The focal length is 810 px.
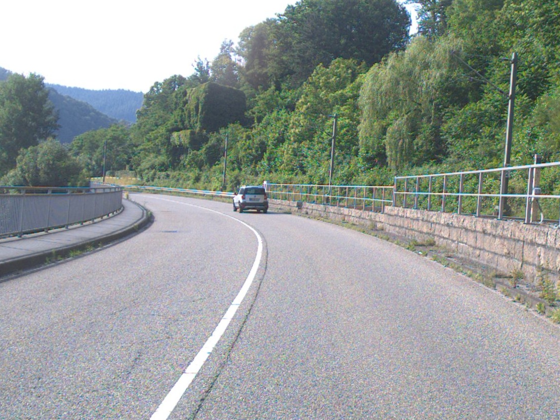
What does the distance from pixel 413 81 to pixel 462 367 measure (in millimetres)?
56590

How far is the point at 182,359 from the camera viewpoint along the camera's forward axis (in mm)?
7378

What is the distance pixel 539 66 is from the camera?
5269 centimetres

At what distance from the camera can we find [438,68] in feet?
200

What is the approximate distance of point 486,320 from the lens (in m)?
9.68

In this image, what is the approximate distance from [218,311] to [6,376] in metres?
4.07

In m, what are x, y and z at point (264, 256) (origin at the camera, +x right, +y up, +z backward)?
(-0.34, -1.04, -19.31)

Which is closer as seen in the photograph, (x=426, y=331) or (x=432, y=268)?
(x=426, y=331)

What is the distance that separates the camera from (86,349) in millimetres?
7975

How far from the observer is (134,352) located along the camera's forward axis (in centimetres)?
787

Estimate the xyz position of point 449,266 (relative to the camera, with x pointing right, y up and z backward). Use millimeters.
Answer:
(3579, -1141, -16921)

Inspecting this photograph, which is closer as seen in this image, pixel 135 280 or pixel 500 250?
pixel 135 280

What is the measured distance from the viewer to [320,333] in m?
8.90

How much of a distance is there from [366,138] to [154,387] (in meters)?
60.7

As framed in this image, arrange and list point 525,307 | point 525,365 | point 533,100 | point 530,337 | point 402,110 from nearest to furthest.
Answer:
point 525,365
point 530,337
point 525,307
point 533,100
point 402,110

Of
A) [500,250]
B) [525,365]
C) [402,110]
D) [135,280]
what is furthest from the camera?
[402,110]

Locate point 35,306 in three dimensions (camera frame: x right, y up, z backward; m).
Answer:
(-3.13, -1.17, -10.90)

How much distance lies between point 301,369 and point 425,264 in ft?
35.6

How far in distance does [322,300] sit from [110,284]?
380 cm

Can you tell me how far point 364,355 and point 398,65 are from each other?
187ft

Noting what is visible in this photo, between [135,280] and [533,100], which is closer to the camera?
[135,280]

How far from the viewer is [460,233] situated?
19.6 m

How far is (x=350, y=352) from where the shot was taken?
783 cm
